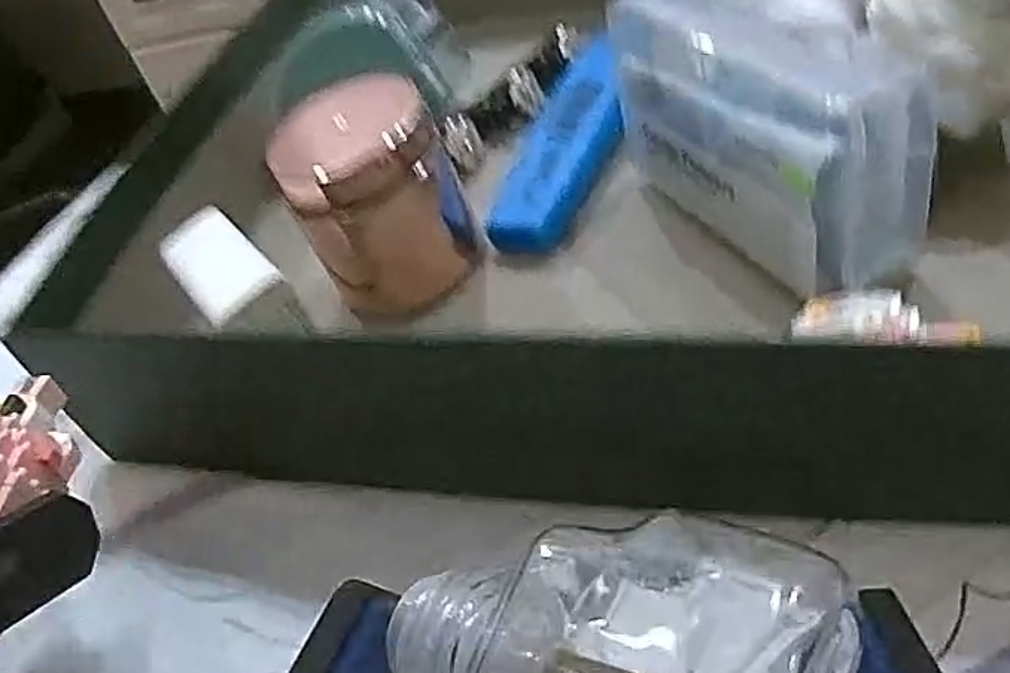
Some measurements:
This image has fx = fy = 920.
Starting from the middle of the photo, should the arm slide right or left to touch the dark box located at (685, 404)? right
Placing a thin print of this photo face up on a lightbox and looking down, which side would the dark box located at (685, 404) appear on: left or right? right
